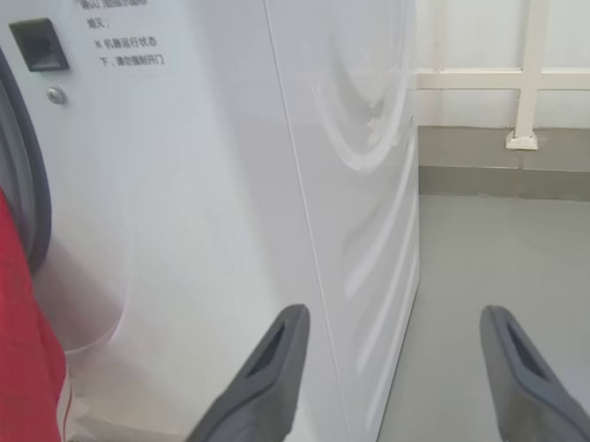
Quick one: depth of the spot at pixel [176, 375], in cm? 30.2 centimeters
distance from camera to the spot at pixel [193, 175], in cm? 20.1 centimeters
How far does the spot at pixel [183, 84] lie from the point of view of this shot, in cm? 17.8 centimeters
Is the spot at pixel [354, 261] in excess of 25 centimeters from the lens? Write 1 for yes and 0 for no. 1
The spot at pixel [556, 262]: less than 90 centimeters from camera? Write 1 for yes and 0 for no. 1
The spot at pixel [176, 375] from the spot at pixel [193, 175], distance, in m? 0.164 meters
